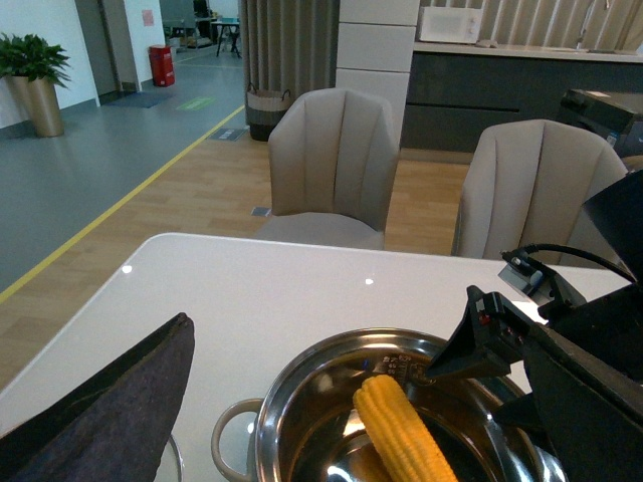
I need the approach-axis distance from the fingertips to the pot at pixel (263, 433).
Around 12.7 cm forward.

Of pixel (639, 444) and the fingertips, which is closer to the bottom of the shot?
Pixel (639, 444) is closer to the bottom edge than the fingertips.

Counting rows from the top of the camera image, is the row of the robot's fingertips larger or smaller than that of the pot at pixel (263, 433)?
The row number is smaller for the robot's fingertips.

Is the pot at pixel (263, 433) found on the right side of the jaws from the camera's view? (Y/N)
N.

